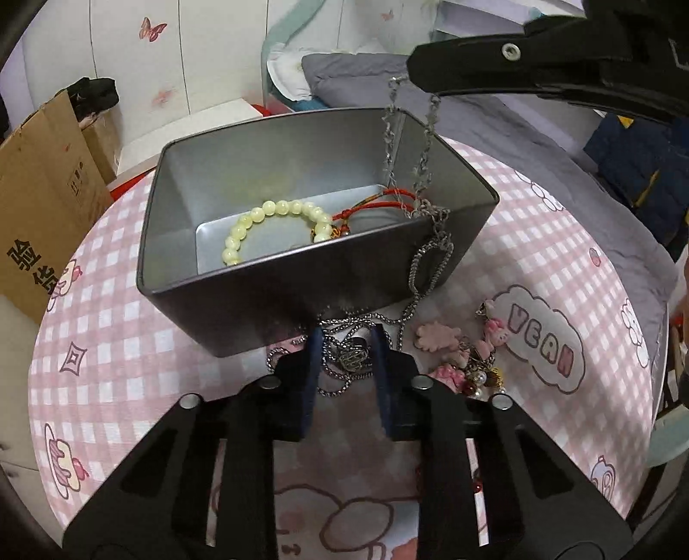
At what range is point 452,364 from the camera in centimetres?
12.0

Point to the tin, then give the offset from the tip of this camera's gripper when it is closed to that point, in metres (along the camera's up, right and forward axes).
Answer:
[276,276], offset (0.031, -0.021, -0.052)

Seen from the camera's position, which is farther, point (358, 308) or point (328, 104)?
point (328, 104)

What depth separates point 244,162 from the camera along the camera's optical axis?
136mm

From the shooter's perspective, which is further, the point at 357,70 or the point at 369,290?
the point at 357,70

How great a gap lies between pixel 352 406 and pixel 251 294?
7.0 centimetres

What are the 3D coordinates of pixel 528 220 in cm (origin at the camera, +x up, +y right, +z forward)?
(4.1, 16.7, 20.1)

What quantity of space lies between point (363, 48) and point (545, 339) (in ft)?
5.130

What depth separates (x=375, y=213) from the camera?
175 mm

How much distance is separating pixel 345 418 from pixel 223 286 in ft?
0.263

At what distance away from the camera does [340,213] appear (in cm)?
16.3

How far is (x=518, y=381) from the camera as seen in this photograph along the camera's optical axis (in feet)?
0.389

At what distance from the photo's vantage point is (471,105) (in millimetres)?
890

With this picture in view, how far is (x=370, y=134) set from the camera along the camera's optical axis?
153 mm

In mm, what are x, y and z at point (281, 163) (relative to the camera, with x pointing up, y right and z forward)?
(61, -39, 148)

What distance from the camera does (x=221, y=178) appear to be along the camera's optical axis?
0.138 meters

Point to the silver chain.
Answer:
(424, 259)

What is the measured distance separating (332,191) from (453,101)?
3.363 feet

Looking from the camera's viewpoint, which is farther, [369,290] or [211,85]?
[211,85]
